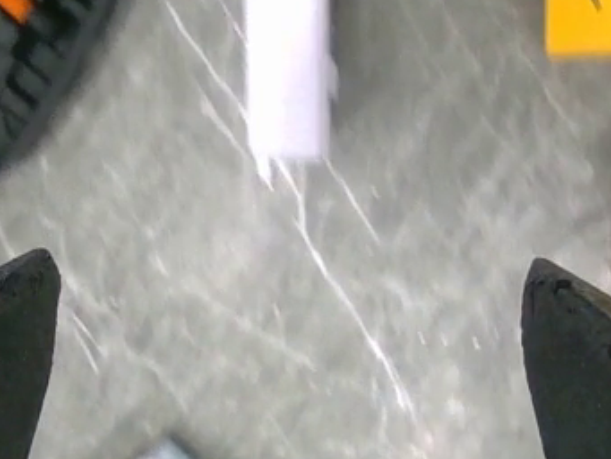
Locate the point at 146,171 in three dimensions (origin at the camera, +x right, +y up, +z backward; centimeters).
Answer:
(-7.8, 2.9, -38.2)

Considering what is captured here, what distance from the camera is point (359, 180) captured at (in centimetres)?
36.9

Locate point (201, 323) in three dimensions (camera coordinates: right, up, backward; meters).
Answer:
(-0.052, -0.047, -0.395)

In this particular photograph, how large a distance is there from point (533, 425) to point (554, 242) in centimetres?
9.3

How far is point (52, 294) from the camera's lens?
0.145 metres

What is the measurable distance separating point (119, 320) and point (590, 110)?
0.252 metres

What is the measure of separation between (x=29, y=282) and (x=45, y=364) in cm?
1.9

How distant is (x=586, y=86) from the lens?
0.347 m

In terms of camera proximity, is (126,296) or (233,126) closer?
(233,126)

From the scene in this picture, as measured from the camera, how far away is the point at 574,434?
11.8 cm

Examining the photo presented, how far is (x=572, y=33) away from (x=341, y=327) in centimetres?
17.9

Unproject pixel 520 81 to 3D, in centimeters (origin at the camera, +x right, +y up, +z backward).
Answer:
(9.9, 6.8, -35.0)

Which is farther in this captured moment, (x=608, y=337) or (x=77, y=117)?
(x=77, y=117)

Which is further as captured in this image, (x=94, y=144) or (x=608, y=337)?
(x=94, y=144)

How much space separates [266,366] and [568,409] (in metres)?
0.284

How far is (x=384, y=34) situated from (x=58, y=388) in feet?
0.811

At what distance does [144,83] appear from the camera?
373mm

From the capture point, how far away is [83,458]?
420mm

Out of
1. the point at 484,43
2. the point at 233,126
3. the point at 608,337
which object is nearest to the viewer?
the point at 608,337

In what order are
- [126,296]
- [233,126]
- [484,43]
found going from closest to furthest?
[484,43] < [233,126] < [126,296]

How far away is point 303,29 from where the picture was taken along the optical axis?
28.1cm

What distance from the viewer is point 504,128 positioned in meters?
0.355

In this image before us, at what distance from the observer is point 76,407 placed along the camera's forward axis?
41.5 centimetres
